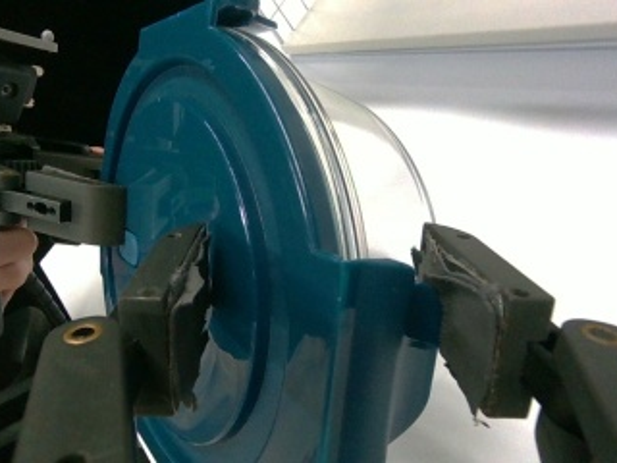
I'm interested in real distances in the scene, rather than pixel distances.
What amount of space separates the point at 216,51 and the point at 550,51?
201mm

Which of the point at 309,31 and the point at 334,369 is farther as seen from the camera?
the point at 309,31

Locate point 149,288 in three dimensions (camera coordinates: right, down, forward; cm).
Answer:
(-2.5, 0.9, 6.5)

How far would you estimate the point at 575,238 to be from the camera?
0.565ft

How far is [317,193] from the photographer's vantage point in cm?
7.6

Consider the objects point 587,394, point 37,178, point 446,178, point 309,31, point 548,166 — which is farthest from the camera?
point 309,31

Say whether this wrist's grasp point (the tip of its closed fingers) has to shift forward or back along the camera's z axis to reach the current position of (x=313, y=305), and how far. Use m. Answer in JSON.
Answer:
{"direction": "back", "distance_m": 0.038}

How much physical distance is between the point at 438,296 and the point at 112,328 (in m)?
0.061

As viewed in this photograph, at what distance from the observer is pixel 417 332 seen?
0.086m

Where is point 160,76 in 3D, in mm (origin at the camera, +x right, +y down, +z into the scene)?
(-46, -48, 126)

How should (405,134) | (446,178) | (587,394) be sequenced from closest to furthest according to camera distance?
(587,394)
(446,178)
(405,134)

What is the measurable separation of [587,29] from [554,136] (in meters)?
0.054

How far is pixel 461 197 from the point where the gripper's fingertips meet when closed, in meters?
0.122

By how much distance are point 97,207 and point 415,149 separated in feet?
0.550

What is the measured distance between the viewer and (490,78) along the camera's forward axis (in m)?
0.235

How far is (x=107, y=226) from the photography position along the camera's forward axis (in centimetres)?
15.5

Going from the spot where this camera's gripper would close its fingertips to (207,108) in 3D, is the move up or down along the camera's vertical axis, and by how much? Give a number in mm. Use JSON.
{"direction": "up", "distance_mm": 35}

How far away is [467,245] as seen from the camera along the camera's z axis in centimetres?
8.7

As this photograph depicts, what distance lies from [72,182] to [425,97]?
0.653 feet

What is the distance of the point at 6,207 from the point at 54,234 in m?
0.020

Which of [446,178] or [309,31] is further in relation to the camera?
[309,31]

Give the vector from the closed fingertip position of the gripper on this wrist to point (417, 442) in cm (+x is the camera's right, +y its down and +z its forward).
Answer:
(4.1, 7.5, 5.1)

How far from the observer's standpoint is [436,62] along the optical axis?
263mm

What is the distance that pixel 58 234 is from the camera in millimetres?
152

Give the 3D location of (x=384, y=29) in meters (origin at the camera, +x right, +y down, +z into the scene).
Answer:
(0.051, -0.138, 0.289)

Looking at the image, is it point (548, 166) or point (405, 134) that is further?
point (405, 134)

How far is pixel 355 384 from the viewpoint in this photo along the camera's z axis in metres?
0.075
